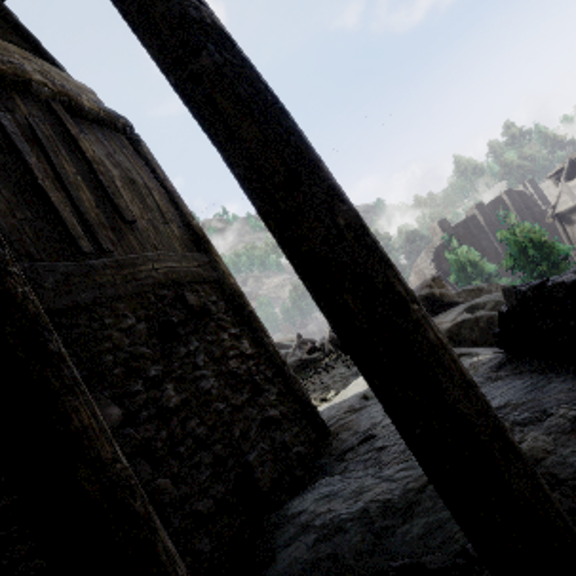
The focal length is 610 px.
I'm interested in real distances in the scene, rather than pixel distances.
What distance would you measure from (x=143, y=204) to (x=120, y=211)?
0.94 m

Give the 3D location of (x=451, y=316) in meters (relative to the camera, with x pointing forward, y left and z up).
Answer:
(15.14, -3.89, -0.65)

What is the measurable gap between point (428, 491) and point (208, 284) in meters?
4.17

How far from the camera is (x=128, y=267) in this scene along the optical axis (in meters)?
5.92

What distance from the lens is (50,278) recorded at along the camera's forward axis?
4.57 metres

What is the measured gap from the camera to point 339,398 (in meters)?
11.6

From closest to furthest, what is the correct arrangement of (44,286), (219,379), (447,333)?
(44,286) < (219,379) < (447,333)

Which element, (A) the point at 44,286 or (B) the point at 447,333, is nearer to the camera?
(A) the point at 44,286

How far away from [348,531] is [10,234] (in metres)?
3.25

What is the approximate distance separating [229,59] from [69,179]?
132 inches

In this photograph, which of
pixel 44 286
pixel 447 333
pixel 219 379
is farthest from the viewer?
pixel 447 333

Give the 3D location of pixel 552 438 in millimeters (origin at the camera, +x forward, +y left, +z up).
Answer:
(4389, -1771, -1002)

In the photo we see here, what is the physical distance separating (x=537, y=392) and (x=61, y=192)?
468cm

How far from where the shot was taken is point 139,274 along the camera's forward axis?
19.9 feet

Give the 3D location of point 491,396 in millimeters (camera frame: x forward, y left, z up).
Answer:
(6222, -1956, -1037)

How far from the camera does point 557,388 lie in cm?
546

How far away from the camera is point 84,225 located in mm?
5639

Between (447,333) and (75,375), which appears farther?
(447,333)

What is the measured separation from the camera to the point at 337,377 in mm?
14285

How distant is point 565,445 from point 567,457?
6.8 inches

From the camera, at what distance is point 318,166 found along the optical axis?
3008mm

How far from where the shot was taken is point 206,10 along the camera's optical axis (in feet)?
10.2
